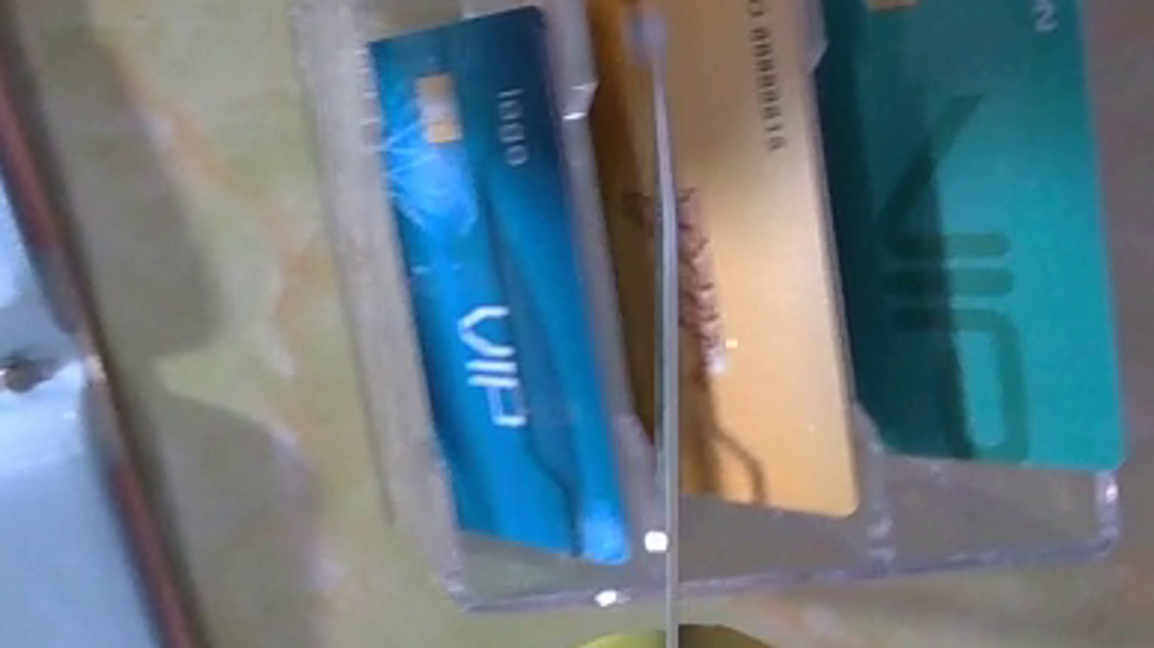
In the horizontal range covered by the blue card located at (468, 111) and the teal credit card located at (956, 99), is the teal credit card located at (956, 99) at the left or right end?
Right
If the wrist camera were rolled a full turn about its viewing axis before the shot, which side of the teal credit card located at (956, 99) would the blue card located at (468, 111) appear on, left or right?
Left
